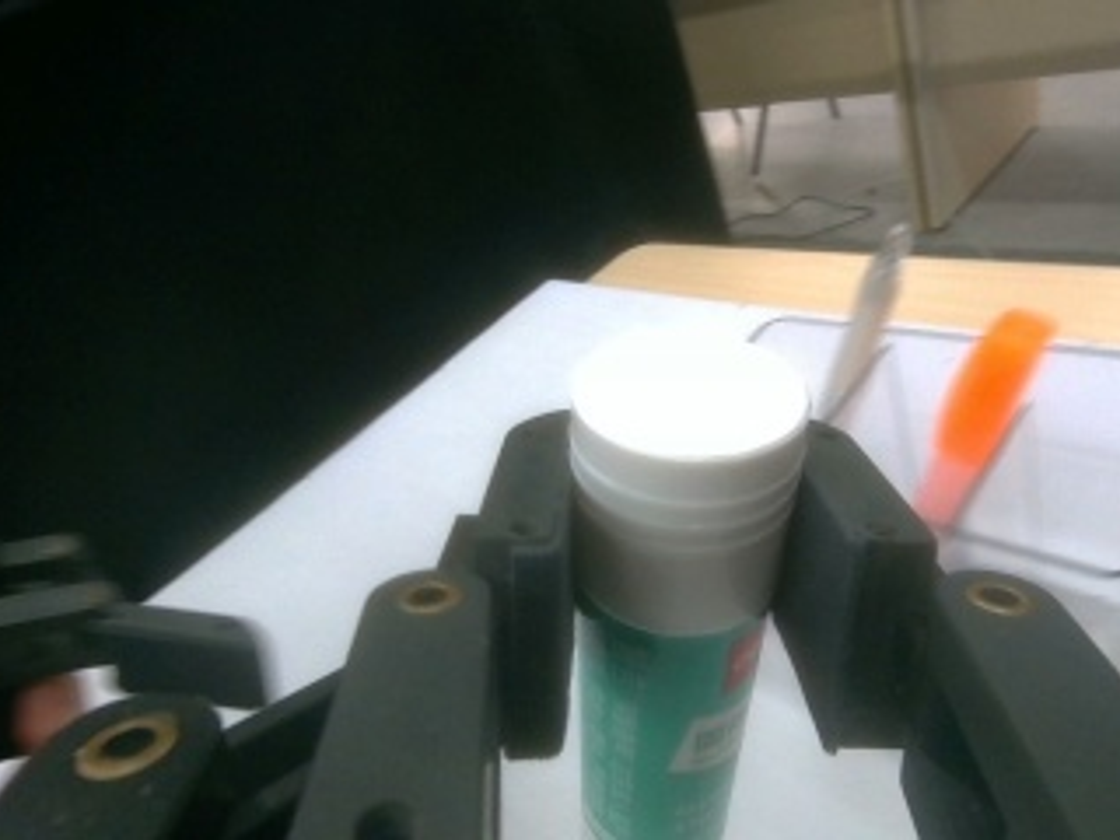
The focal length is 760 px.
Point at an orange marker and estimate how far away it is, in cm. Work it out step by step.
Position in the image: (985, 397)
Edge pixels: (945, 400), (1007, 431)
Span in the image = √((1007 - 945)² + (431 - 400)²) = 69 px
Real span ≈ 1.8 cm
Depth = focal length × real span / span in the image = 760 × 1.8 / 69 = 19.8 cm
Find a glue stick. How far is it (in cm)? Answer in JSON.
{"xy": [691, 400], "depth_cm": 8.5}
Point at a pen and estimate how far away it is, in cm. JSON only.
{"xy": [880, 278], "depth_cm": 22.8}
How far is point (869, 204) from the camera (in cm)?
196.6
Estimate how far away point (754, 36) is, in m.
1.770
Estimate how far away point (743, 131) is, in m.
2.658
